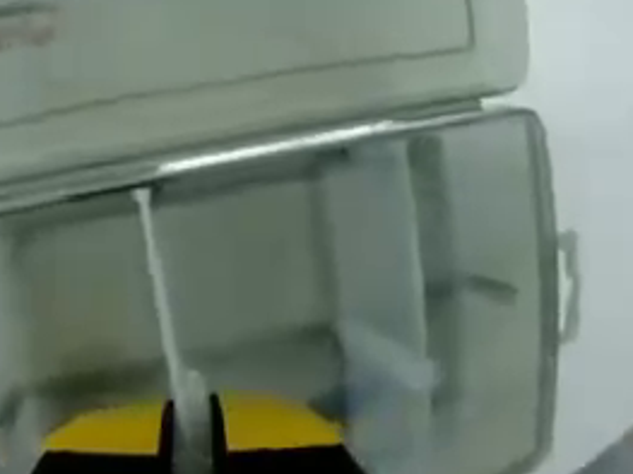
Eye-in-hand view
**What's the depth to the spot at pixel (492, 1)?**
12.9 cm

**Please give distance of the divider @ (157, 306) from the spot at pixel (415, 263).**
8.7 cm

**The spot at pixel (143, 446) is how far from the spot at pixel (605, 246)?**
21.9 cm

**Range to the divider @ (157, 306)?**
14.7 cm

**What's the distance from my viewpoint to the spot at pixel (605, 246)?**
21.9 cm

